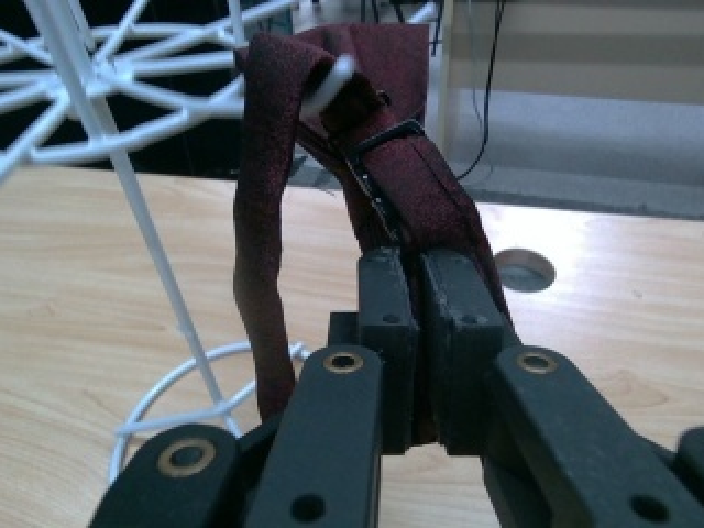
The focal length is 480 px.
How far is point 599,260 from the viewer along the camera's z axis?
1.184 ft

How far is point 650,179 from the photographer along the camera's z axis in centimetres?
161.2

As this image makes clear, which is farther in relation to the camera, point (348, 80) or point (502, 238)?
point (502, 238)

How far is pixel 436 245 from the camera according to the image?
10.6 centimetres

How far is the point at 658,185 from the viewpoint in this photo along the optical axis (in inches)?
62.19

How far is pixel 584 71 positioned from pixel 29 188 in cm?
134.6

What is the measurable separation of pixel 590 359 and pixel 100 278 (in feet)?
1.22

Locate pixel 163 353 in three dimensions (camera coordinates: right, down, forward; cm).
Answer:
(-12.6, 6.0, 32.8)

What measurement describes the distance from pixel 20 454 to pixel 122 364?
0.07 m

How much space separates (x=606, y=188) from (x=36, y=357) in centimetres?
169.9

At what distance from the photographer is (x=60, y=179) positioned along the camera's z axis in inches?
20.47

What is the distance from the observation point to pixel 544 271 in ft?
1.18

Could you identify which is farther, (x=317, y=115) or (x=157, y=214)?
(x=157, y=214)

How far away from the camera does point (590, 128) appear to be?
6.233 feet

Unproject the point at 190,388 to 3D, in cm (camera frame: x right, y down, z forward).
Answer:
(-10.1, 7.8, 30.5)

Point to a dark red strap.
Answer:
[271, 221]

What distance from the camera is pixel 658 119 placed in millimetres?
1914

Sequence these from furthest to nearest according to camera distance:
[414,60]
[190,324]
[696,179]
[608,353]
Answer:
[696,179] > [608,353] > [190,324] > [414,60]
